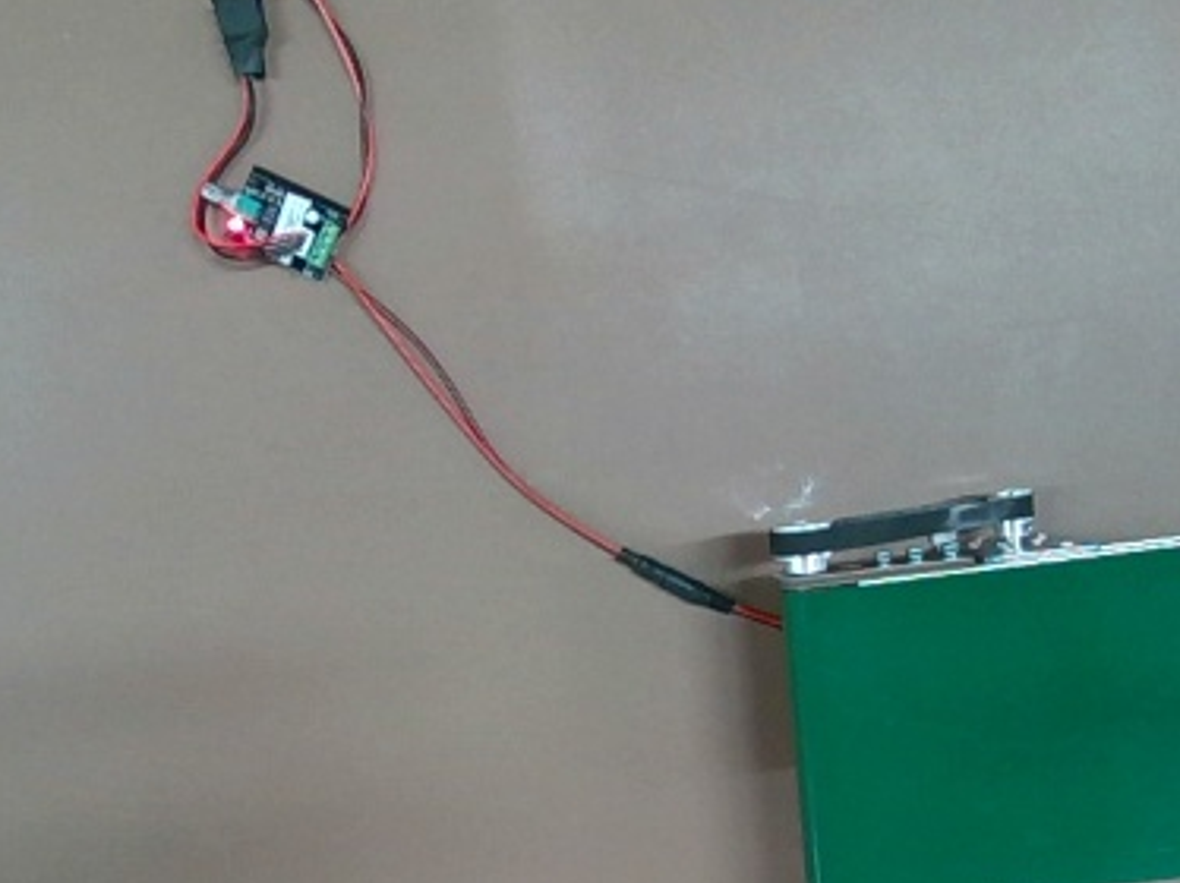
I want to know how far the small circuit board is from the camera. Use inches.
I'd estimate 21.8 inches.
how wide would u say the small circuit board is
Use inches.
My estimate is 1.3 inches.
How long is the small circuit board please, in inches?
2.0 inches, roughly.
